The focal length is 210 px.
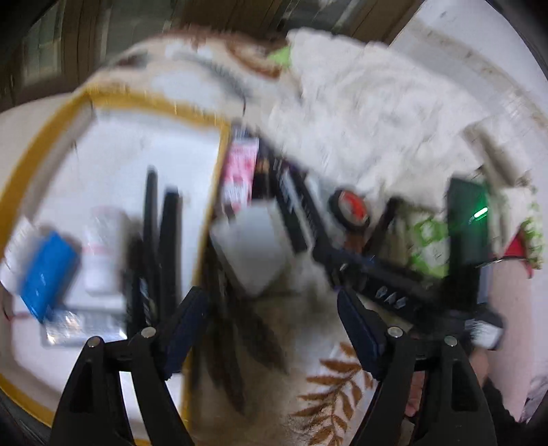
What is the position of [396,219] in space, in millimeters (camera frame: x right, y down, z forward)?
(196, -18, 289)

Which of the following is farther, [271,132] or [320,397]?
[271,132]

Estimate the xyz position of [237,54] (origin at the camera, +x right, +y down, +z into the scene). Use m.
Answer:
(-0.077, -0.383, 0.334)

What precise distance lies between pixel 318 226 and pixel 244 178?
87mm

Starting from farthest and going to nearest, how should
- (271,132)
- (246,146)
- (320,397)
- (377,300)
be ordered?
(271,132), (246,146), (320,397), (377,300)

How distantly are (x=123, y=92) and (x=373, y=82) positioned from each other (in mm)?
384

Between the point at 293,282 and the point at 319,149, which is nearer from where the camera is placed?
the point at 293,282

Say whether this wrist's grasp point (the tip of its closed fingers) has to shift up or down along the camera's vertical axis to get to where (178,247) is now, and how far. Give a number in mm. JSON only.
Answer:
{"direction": "up", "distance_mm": 21}

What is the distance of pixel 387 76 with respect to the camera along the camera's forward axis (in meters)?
0.285

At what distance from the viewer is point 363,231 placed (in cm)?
25.5

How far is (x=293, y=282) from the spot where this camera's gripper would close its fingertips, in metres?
0.062

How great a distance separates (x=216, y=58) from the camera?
31.7 centimetres

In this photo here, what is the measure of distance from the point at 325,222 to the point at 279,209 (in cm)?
6.5

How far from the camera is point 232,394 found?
0.126 meters

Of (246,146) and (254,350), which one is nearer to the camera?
(254,350)

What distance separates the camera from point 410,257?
25.4 centimetres

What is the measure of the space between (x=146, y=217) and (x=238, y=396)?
16.3 centimetres

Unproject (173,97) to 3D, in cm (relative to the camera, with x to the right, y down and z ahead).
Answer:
(-13.7, -18.5, 22.6)

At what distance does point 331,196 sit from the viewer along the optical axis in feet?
0.840

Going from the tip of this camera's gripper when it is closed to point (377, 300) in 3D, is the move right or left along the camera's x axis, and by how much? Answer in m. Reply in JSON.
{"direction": "right", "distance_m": 0.064}

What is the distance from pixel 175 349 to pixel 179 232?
0.361 ft

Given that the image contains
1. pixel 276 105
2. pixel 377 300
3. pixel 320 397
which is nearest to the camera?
pixel 377 300

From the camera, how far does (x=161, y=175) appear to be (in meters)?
0.177

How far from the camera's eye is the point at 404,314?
3.82 inches

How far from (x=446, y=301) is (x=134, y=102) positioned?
0.324 metres

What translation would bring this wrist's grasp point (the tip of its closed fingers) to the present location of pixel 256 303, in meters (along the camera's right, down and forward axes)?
(-0.013, 0.025, 0.037)

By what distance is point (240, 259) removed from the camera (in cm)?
16.5
